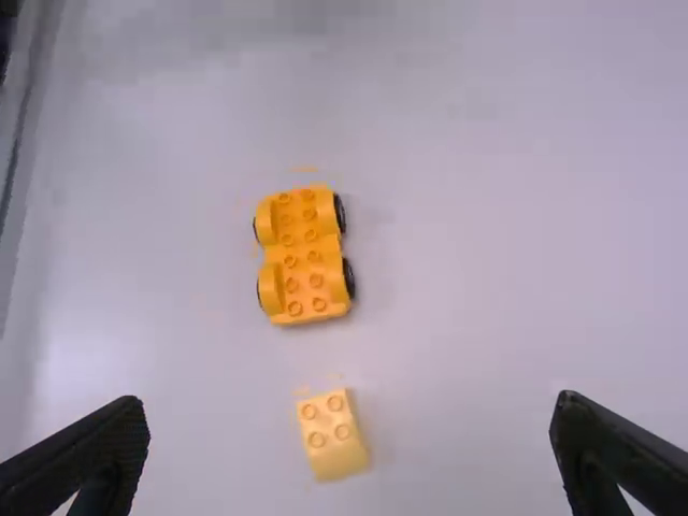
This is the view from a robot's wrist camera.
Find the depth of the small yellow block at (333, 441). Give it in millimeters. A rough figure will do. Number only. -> 238
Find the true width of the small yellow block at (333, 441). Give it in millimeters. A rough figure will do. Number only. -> 31
